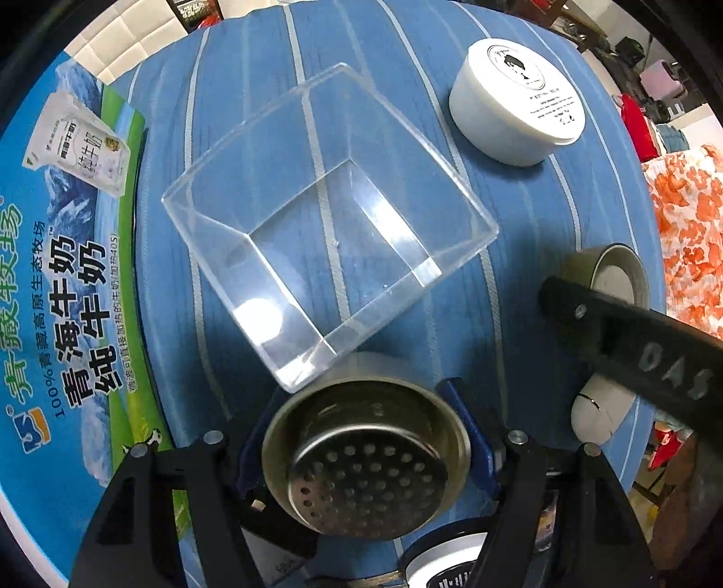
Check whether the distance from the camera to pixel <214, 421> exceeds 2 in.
yep

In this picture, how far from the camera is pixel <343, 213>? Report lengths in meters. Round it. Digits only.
0.13

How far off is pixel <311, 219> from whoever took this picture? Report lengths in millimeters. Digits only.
127

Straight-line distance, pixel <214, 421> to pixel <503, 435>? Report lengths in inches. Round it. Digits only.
6

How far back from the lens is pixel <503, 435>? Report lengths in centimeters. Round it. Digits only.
7

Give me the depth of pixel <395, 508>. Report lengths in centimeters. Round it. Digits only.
6

